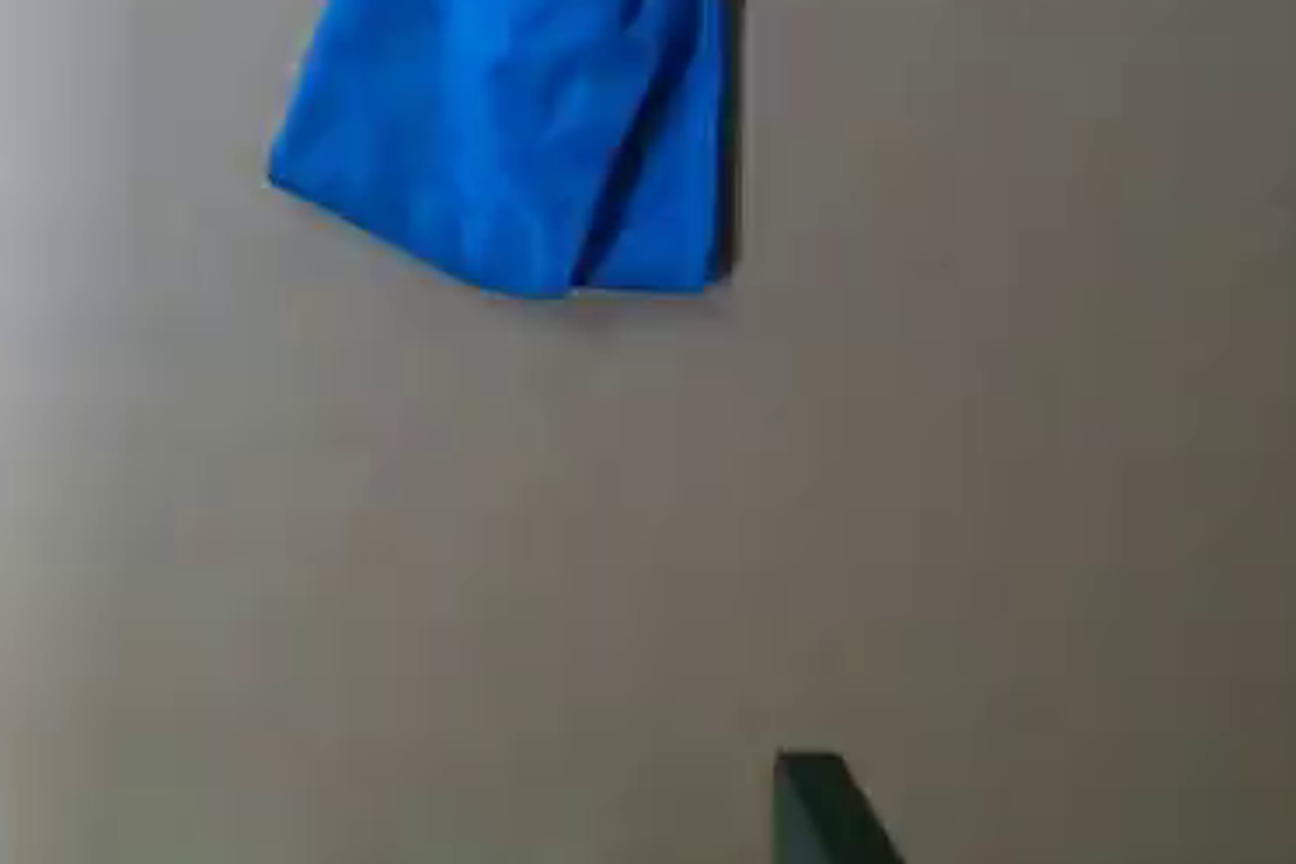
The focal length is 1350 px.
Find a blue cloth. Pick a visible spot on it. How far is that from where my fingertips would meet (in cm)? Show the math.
Where the fingertips would meet: pixel (383, 764), depth ≈ 15.6 cm
Blue cloth: pixel (510, 85), depth ≈ 46.8 cm
Forward = object depth - fingertip depth = 46.8 - 15.6 = 31.2 cm
Right of the fingertips ≈ 2.7 cm
Down from the fingertips ≈ -12.6 cm
Total distance = √(forward² + right² + down²) = √(31.2² + 2.7² + (-12.6)²) = 33.8 cm
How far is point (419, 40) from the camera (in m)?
0.48
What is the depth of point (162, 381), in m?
0.53
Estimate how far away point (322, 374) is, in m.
0.53
